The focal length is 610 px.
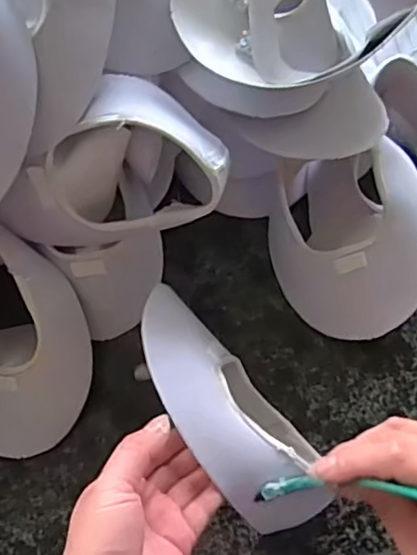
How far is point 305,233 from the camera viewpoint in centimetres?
52.3

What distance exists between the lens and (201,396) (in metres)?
0.394

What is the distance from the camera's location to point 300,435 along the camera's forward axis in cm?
46.4

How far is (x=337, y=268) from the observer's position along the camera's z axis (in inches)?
18.93

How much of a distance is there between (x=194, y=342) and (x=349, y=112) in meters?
0.201

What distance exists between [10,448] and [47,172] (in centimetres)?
21.2

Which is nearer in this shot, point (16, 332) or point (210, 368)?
point (210, 368)

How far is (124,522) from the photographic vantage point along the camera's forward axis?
32.1 centimetres

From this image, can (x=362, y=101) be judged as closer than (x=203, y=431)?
No

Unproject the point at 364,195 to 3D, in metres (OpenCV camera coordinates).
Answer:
(0.130, -0.068, 0.513)

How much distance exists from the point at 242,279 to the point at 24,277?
0.593 feet

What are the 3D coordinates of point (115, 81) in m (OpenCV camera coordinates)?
(-0.061, -0.128, 0.405)

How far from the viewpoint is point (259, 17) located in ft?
1.266

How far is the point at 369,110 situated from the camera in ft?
1.511

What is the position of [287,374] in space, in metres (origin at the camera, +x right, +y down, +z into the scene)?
(0.064, 0.078, 0.491)

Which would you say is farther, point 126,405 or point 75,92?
point 126,405

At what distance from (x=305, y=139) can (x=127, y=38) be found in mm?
137

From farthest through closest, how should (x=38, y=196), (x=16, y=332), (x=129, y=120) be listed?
1. (x=16, y=332)
2. (x=38, y=196)
3. (x=129, y=120)

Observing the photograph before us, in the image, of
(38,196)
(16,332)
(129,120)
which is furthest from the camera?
(16,332)

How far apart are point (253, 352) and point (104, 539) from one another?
220 mm

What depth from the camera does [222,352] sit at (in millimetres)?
444

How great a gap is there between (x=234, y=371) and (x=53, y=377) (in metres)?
0.136

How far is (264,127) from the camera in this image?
41.9 centimetres
